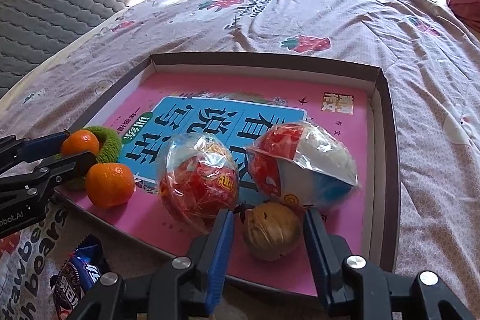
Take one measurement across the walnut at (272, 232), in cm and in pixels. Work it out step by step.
True span: about 3.1 cm
Edges: (262, 203), (282, 257)
Apparent span = sqrt((282 - 262)^2 + (257 - 203)^2) = 58 px
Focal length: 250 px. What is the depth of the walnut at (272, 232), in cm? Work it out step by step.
Depth = focal length * true span / apparent span = 250 * 3.1 / 58 = 13.4 cm
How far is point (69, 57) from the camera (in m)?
0.420
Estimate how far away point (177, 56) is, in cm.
29.5
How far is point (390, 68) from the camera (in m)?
0.284
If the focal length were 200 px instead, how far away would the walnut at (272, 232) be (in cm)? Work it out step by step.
Depth = focal length * true span / apparent span = 200 * 3.1 / 58 = 10.7 cm
